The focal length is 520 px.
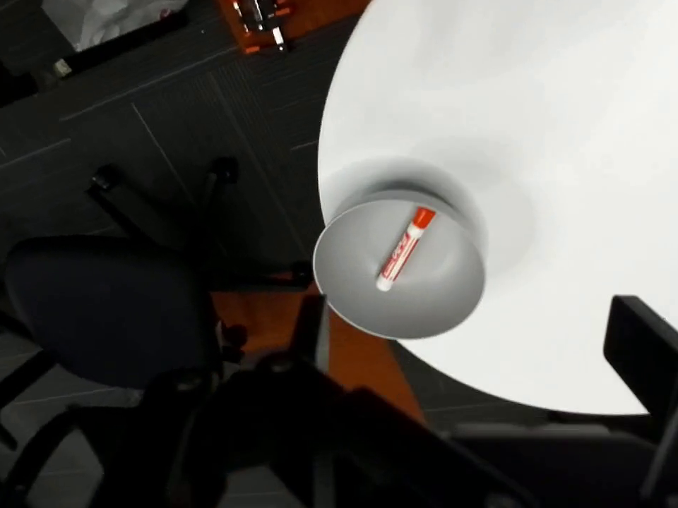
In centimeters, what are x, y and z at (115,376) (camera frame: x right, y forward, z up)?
(-53.6, 128.3, -29.6)

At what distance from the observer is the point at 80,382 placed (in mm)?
2157

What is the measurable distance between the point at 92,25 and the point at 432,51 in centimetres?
86.4

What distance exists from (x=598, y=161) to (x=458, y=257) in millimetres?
161

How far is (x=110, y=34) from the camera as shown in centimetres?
107.8

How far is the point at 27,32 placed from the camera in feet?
4.329

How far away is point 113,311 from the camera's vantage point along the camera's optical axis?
1156 mm

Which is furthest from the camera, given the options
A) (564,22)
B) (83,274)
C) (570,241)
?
(83,274)

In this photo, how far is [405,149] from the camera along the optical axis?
19.69 inches

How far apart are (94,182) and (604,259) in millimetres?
1352

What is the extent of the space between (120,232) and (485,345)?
132.3cm

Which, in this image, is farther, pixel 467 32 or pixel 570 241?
pixel 570 241

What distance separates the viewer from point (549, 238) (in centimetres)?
51.8

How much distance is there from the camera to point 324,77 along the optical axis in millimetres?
1225

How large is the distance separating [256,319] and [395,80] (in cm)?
149.0

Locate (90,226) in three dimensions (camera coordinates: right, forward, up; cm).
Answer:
(-76.0, 163.7, 8.3)

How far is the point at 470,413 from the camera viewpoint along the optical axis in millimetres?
1761

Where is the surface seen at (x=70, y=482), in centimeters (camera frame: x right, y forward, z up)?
(-132.0, 264.4, -113.2)

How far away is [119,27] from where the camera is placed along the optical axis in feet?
3.549

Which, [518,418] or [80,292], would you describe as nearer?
[80,292]

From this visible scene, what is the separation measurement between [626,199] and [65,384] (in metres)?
2.293

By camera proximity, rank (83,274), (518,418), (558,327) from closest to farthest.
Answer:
1. (558,327)
2. (83,274)
3. (518,418)
